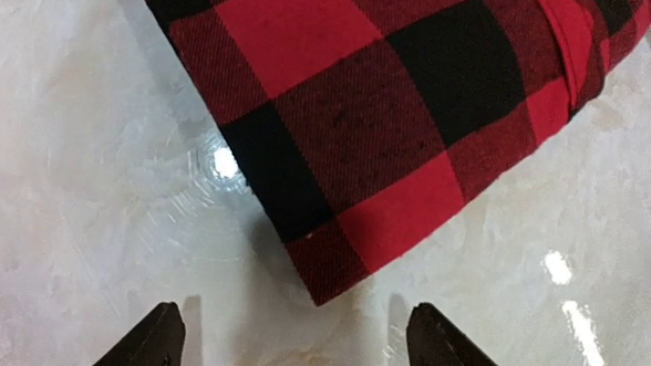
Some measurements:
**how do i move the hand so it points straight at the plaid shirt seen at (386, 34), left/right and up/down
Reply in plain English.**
The move is 3 cm right and 7 cm up.

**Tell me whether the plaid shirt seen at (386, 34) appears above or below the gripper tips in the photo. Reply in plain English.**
In the photo, the plaid shirt seen at (386, 34) is above the gripper tips.

